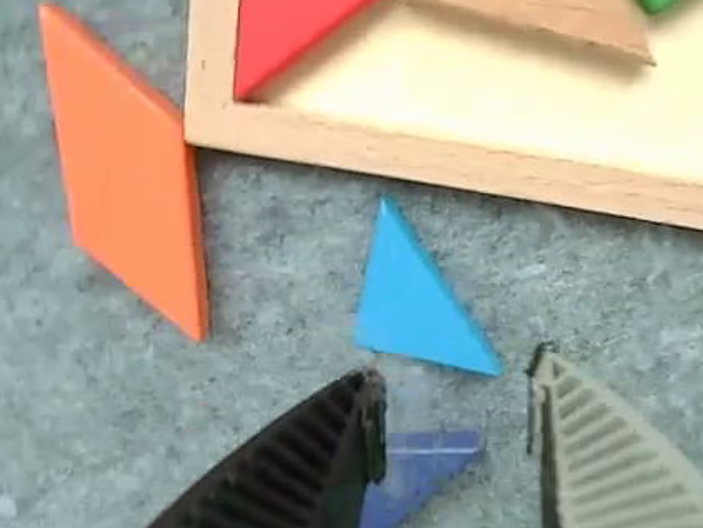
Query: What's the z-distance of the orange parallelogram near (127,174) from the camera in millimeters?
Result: Approximately 158 millimeters
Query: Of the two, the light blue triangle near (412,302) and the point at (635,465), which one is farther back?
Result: The light blue triangle near (412,302)
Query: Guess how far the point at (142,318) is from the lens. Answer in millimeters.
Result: Approximately 180 millimeters
